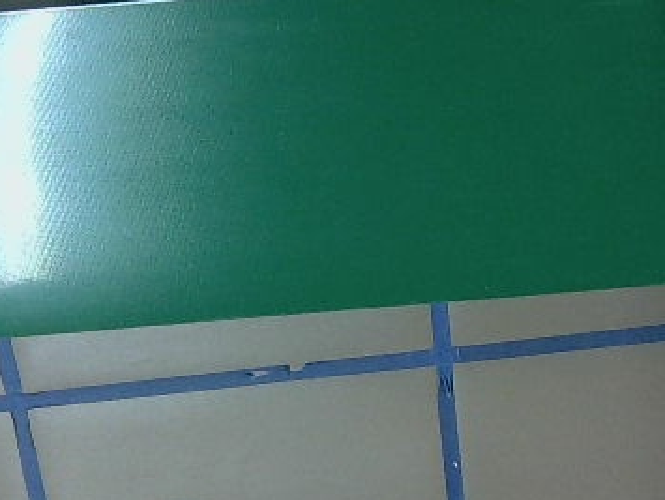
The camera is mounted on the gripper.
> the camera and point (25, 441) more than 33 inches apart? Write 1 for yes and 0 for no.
0
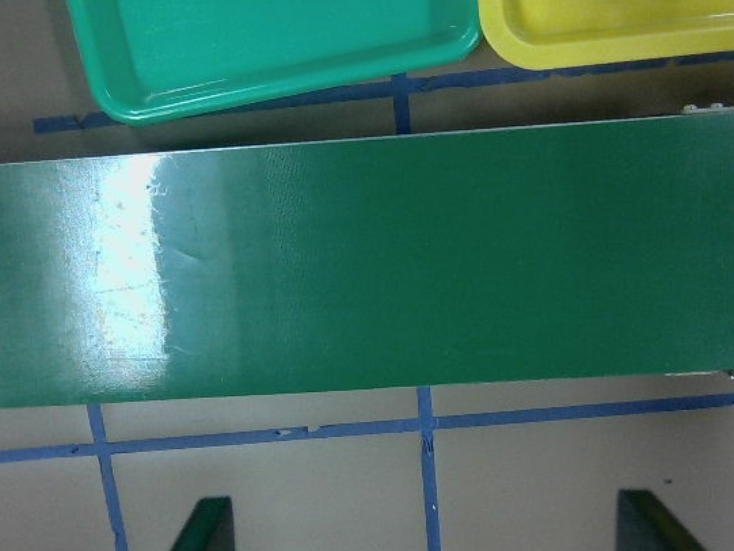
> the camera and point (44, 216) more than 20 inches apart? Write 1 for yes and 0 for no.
0
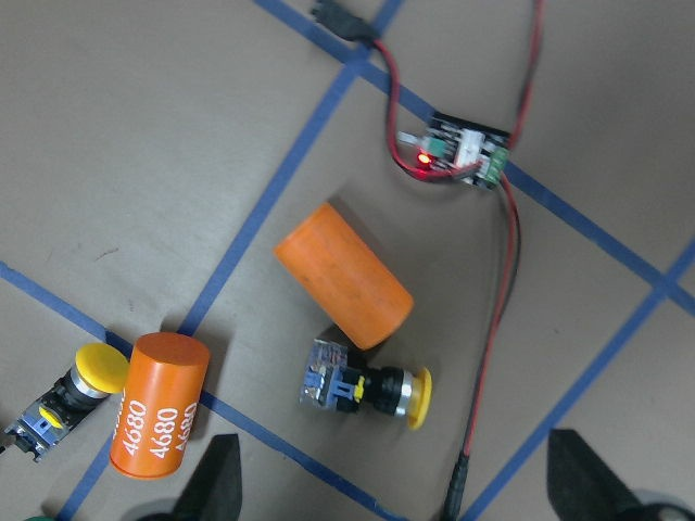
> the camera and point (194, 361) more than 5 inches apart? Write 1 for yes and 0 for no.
1
